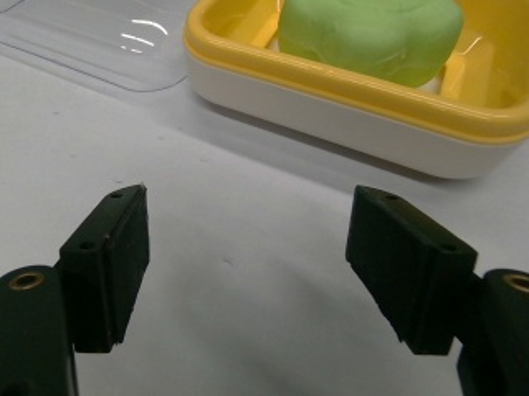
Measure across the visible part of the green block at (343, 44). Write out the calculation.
True span ≈ 6.3 cm
Edge pixels: (278, 44), (455, 44)
Apparent span = 455 − 278 = 177 px
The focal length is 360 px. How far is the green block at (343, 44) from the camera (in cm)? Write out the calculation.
Depth = focal length × true span ÷ apparent span = 360 × 6.3 ÷ 177 = 12.8 cm
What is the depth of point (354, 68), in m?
0.124
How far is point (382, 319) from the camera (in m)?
0.112
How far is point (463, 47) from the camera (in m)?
0.163
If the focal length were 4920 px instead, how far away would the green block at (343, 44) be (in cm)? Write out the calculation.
Depth = focal length × true span ÷ apparent span = 4920 × 6.3 ÷ 177 = 175.1 cm
